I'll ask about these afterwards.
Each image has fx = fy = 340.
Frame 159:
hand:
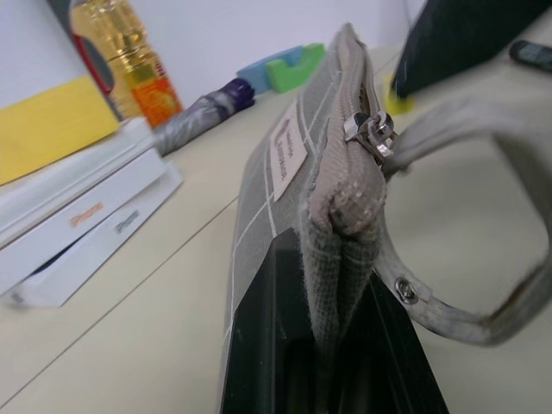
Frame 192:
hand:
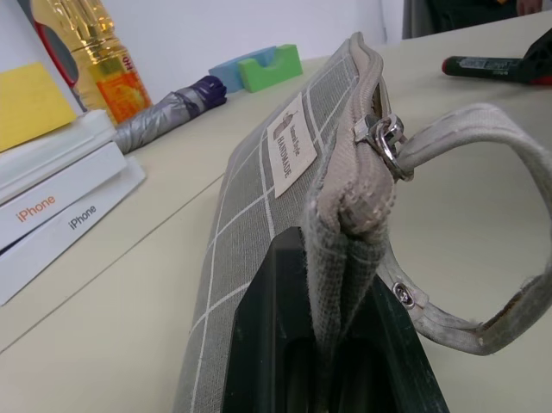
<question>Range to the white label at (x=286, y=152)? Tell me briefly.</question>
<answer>It's roughly 145 mm from the lens.</answer>
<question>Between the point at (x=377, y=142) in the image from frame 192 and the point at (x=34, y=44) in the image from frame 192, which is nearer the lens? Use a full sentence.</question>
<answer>The point at (x=377, y=142) in the image from frame 192 is the nearer one.</answer>
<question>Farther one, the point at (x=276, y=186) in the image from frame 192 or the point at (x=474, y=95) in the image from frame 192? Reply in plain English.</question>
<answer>The point at (x=474, y=95) in the image from frame 192, I'd say.</answer>
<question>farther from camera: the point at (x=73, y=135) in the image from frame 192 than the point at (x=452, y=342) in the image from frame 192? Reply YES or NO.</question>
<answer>YES</answer>
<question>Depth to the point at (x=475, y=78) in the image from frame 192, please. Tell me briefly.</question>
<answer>That's 321 mm.</answer>
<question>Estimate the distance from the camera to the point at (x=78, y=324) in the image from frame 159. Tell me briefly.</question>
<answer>Looks like 231 mm.</answer>
